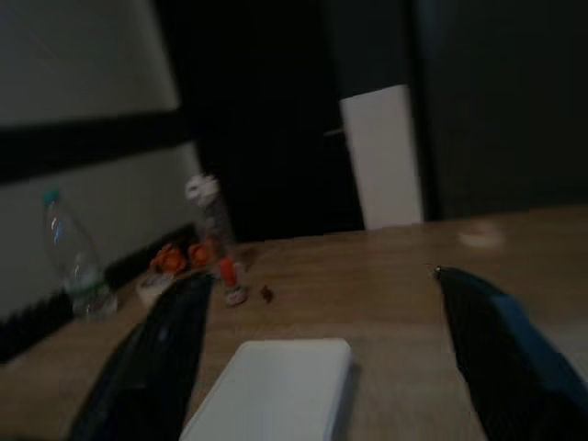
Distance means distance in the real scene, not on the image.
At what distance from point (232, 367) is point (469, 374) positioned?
0.426m

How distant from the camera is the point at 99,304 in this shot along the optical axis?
795 mm

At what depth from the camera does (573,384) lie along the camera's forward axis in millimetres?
64

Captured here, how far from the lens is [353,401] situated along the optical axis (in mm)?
402

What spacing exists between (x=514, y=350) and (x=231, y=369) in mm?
444

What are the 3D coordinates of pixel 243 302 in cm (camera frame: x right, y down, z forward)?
(-9.7, 16.4, 69.9)

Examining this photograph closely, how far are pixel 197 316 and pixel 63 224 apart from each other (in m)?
0.799

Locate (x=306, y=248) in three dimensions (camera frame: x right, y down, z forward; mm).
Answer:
(28, 81, 911)

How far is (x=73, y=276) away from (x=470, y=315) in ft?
2.781

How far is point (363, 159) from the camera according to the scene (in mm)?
953

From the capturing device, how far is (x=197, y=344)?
3.63 inches

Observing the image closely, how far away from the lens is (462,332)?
93mm

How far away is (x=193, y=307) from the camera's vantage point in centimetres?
9.1

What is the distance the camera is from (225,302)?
705 millimetres

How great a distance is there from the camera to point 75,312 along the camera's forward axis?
0.797 meters

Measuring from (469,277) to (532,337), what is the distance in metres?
0.024

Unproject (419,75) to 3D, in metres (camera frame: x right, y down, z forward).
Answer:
(0.298, -0.334, 0.892)
